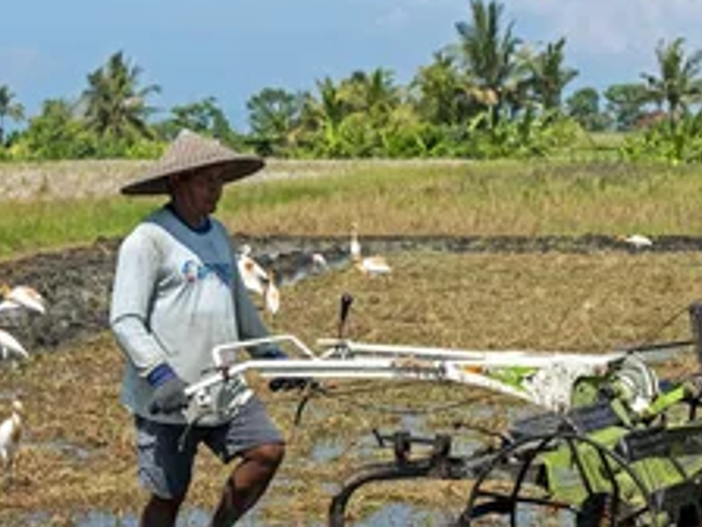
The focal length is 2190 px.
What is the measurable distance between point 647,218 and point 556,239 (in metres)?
2.82

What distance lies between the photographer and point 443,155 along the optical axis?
58353 mm

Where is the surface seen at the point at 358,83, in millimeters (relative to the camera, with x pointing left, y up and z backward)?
(-235, 5326, -64951)

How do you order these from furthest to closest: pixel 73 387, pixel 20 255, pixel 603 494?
pixel 20 255 > pixel 73 387 > pixel 603 494

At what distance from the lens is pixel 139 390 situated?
302 inches

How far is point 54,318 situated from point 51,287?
347 cm

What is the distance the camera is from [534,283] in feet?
72.4

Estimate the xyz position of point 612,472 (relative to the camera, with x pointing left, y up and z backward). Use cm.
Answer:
(-84, -67, -697)

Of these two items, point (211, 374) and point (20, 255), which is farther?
point (20, 255)

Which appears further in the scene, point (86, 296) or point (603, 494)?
point (86, 296)

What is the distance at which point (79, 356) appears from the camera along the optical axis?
53.3 ft

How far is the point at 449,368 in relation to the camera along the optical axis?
279 inches

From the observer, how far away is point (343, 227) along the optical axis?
32511 mm

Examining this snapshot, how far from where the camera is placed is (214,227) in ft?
25.8

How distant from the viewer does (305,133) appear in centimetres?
6551

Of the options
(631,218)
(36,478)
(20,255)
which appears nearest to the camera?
(36,478)

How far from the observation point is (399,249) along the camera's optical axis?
96.1 feet

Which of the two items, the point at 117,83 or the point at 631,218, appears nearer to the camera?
the point at 631,218

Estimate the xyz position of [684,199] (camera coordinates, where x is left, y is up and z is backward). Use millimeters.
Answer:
(-5256, 1012, -34403)

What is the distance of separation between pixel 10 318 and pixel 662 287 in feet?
22.0

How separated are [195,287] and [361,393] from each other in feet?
18.7

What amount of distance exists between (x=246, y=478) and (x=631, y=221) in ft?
83.4

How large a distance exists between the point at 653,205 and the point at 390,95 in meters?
31.8
